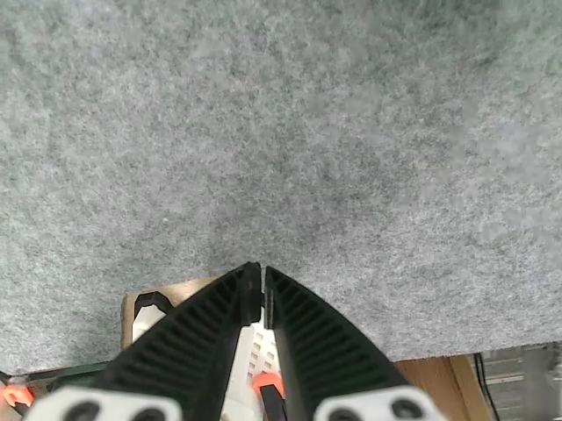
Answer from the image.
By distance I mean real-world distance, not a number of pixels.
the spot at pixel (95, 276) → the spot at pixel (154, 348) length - 17.0 centimetres
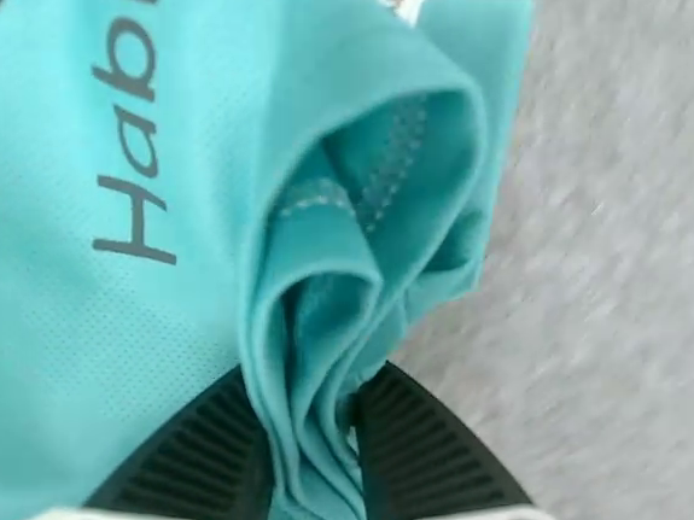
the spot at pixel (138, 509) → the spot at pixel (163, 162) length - 7.5 centimetres
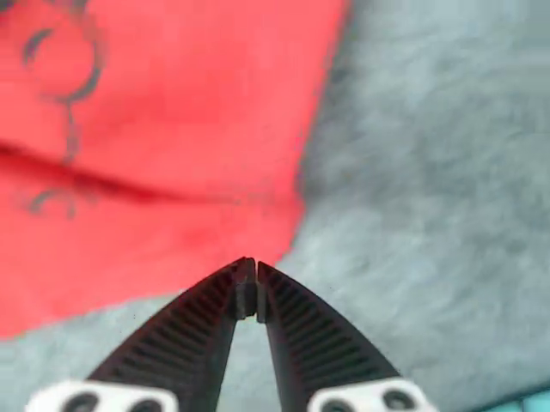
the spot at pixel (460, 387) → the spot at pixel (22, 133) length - 23.8 centimetres
